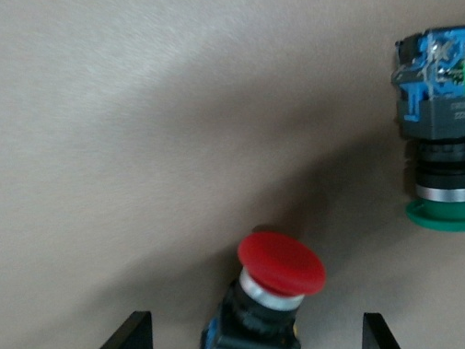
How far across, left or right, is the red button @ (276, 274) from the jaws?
0.9 cm to the right
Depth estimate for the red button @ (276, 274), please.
14.6 cm
